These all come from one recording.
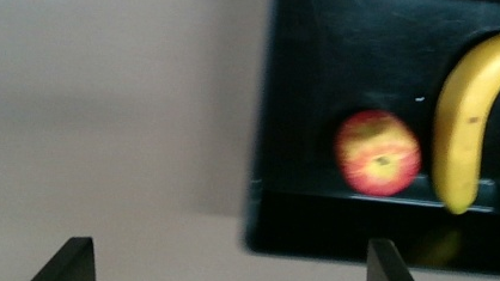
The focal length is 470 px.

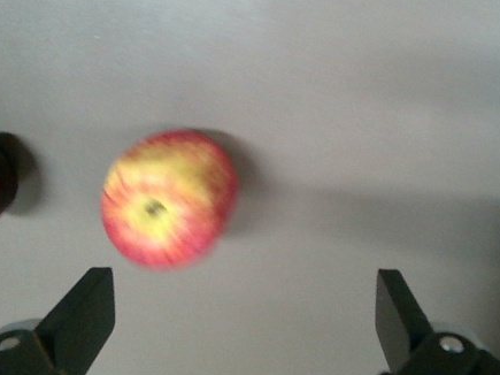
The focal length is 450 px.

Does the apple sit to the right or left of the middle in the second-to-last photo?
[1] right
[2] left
1
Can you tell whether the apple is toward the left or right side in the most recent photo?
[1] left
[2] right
1
